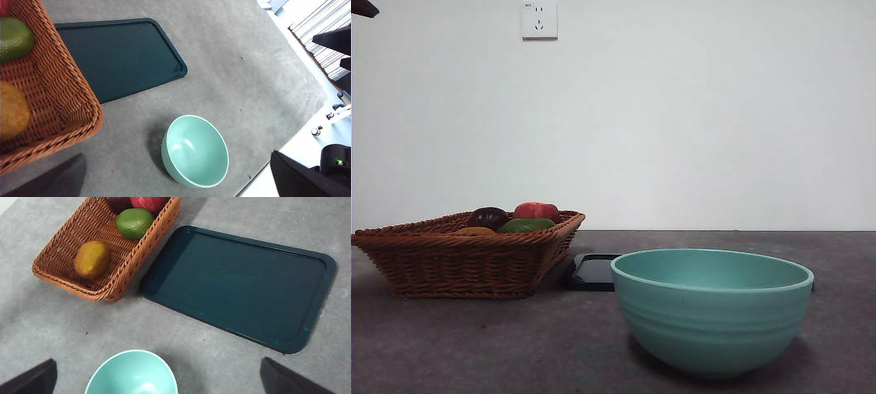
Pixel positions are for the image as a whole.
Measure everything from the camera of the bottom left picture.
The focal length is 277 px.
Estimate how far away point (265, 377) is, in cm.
11.7
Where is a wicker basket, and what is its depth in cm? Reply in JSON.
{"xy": [61, 239], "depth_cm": 52.9}
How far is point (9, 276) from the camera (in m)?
0.60
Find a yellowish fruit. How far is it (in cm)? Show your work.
Pixel: (92, 258)
Edges: (84, 278), (100, 241)
Size in pixels = sqrt((100 - 84)**2 + (278 - 241)**2) = 40 px
Real size ~ 7.2 cm
Depth = focal length * real size / size in pixels = 277 * 7.2 / 40 = 49.9 cm
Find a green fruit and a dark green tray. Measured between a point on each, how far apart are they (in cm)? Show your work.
Green fruit: pixel (135, 221), depth ~ 48.4 cm
Dark green tray: pixel (240, 286), depth ~ 41.9 cm
Offset in the image plane ~ 20.0 cm
Depth offset = 48.4 - 41.9 = 6.5 cm
Distance = sqrt(offset in the image plane**2 + depth offset**2) = sqrt(20.0**2 + 6.5**2) = 21.0 cm
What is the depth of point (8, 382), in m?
0.10
